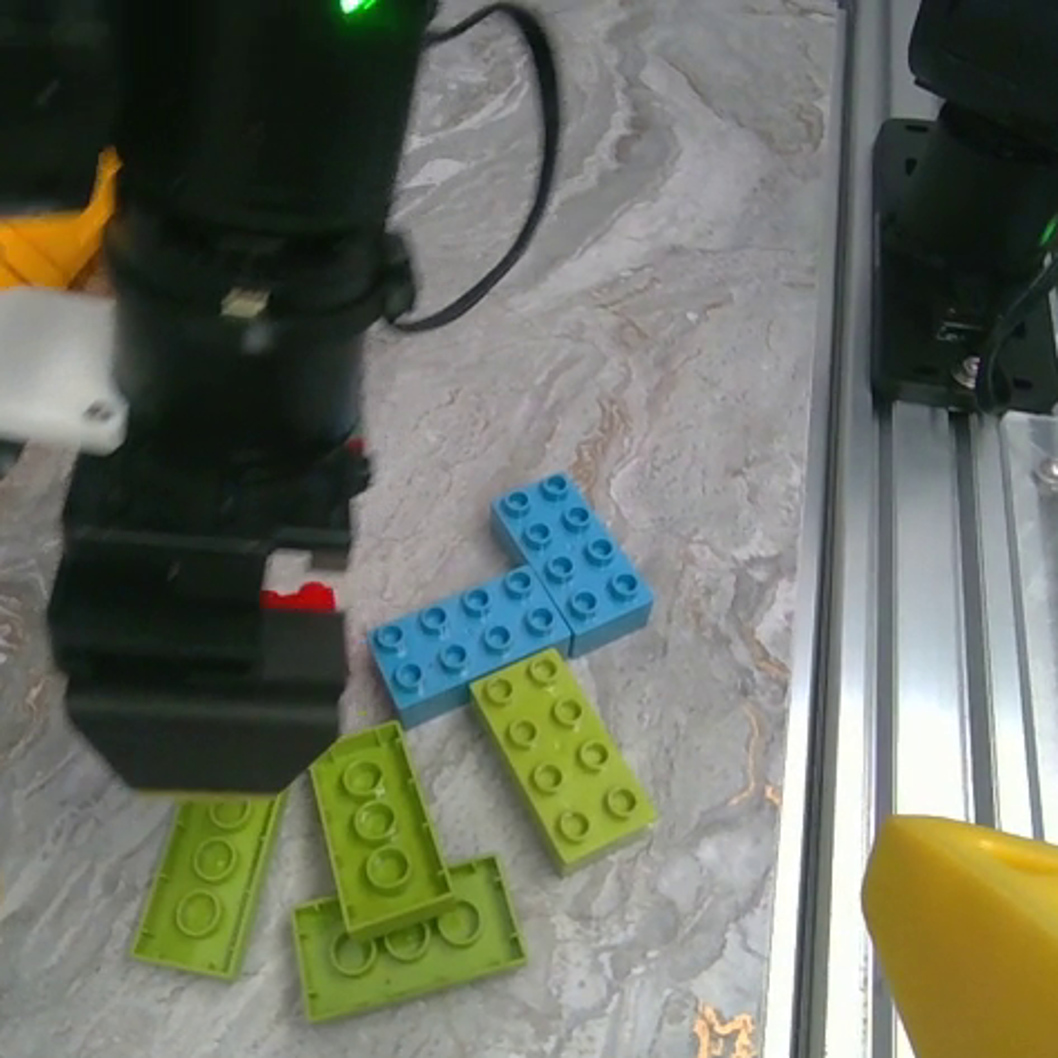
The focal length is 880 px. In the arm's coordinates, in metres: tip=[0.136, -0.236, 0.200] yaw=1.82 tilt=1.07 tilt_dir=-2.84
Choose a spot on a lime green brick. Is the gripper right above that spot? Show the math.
Lime green brick: pixel (589, 804)
Where the gripper would land: (489, 1053)
Gap right in the picture ≈ 0.033 m
Gap up in the picture ≈ 0.064 m
Picture right, in the arm's axes = (cos(yaw), sin(yaw)) = (cos(1.82), sin(1.82)) = (-0.247, 0.969)
Picture up, in the arm's axes = (-sin(yaw), cos(yaw)) = (-0.969, -0.247)
Move = gap right × picture right + gap up × picture up = 0.033 × (-0.247, 0.969) + 0.064 × (-0.969, -0.247) = (-0.070, 0.016) m
Goal = tip + move = (0.136, -0.236) + (-0.070, 0.016) = (0.066, -0.220) m
Length of the move = √((-0.070)² + 0.016²) = 0.072 m
Lined up (within 0.02 m)? 0.072 ≥ 0.02, so no
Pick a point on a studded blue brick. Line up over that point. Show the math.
Studded blue brick: pixel (430, 654)
Where the gripper would land: (489, 1053)
Gap right in the picture ≈ -0.015 m
Gap up in the picture ≈ 0.115 m
Picture right, in the arm's axes = (cos(yaw), sin(yaw)) = (cos(1.82), sin(1.82)) = (-0.247, 0.969)
Picture up, in the arm's axes = (-sin(yaw), cos(yaw)) = (-0.969, -0.247)
Move = gap right × picture right + gap up × picture up = -0.015 × (-0.247, 0.969) + 0.115 × (-0.969, -0.247) = (-0.108, -0.043) m
Goal = tip + move = (0.136, -0.236) + (-0.108, -0.043) = (0.028, -0.279) m
Length of the move = √((-0.108)² + (-0.043)²) = 0.116 m
Lined up before moving (within 0.02 m)? 0.116 ≥ 0.02, so no
